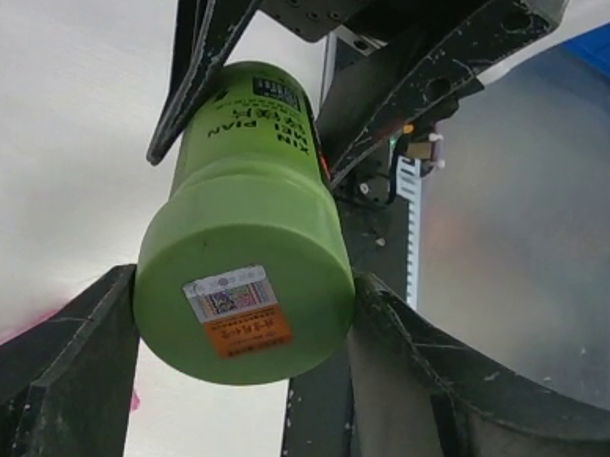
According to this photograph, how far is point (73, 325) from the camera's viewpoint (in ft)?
0.335

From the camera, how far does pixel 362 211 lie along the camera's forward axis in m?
0.593

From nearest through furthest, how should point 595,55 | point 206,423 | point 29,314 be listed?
point 29,314, point 206,423, point 595,55

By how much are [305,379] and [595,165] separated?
547 mm

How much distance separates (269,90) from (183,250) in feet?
0.307

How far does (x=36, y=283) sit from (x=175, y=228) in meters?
0.333

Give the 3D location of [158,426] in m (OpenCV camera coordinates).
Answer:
(-0.107, 0.143, 0.439)

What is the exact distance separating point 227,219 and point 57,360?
0.152 feet

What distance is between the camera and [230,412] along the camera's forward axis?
0.474 meters

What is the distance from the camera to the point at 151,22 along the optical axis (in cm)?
52.1

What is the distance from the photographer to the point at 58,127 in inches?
17.72

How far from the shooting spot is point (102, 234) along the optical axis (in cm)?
45.0

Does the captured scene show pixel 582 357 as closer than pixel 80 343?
No

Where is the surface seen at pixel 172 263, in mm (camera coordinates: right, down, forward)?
(-28, 7, 126)

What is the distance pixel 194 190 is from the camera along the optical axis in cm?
13.4

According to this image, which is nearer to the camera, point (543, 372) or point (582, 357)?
point (543, 372)

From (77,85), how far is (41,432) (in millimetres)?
441

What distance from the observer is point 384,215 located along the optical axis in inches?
23.98

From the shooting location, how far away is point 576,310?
2.443 feet

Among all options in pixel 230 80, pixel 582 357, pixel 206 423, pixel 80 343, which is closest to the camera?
pixel 80 343

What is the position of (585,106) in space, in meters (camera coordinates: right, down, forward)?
(0.381, -0.169, 0.878)

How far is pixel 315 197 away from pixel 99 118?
0.377m

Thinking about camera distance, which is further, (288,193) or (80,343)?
(288,193)
